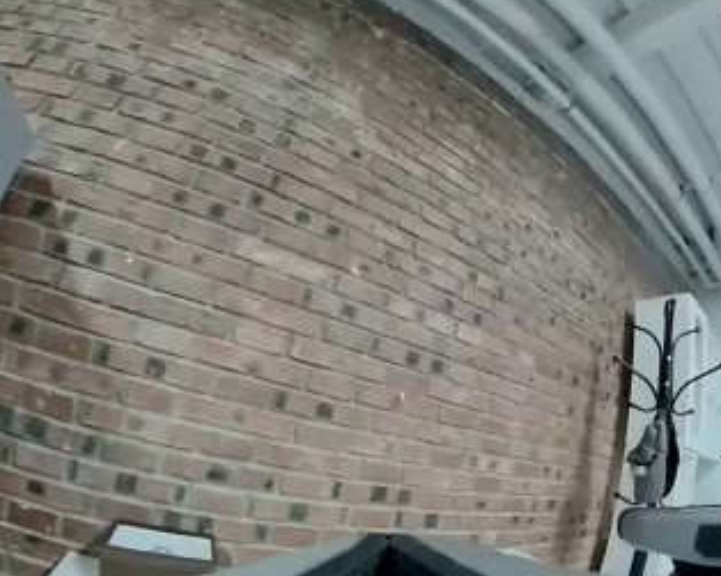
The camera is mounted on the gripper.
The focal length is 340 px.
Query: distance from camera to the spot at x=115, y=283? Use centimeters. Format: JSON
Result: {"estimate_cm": 62.6}
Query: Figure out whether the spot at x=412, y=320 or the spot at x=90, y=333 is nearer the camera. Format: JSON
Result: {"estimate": "spot at x=90, y=333"}
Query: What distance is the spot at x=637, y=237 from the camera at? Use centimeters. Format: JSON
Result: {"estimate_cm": 171.6}
